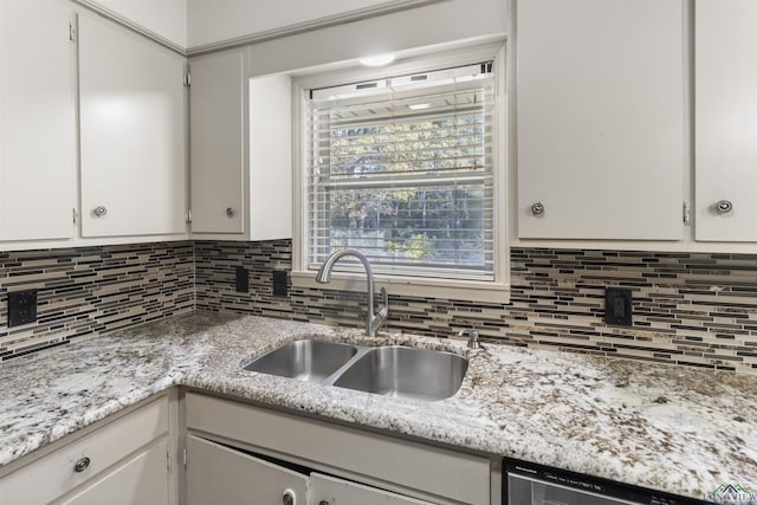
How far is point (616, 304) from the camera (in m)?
1.335
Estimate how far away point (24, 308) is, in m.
1.358
